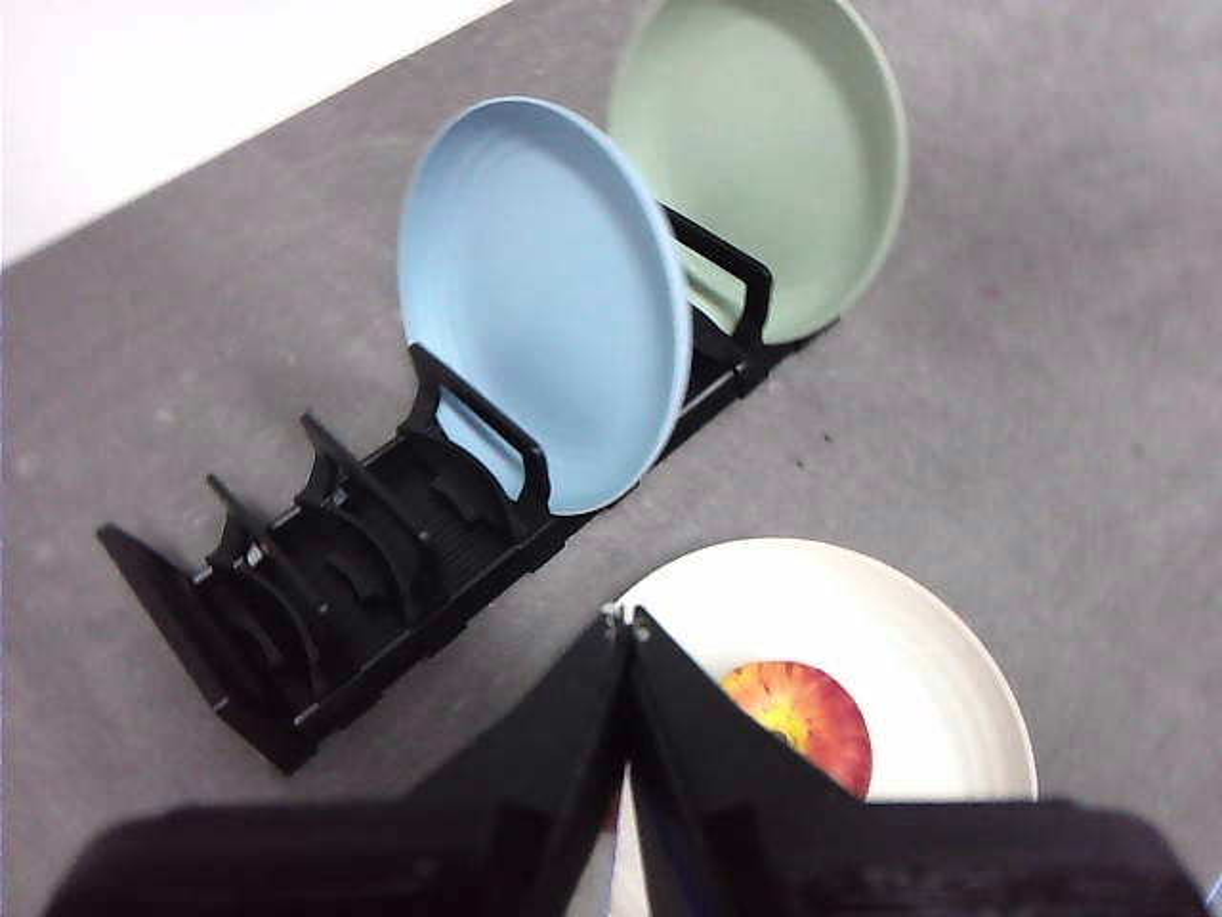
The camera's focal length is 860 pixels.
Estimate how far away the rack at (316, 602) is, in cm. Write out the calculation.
True span ≈ 17.4 cm
Edge pixels: (182, 661), (500, 413)
Apparent span = √((500 − 182)² + (661 − 413)²) = 403 px
Depth = focal length × true span / apparent span = 860 × 17.4 / 403 = 37.1 cm
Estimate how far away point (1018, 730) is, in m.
0.38
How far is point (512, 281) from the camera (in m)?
0.46
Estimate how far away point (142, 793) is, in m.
0.40
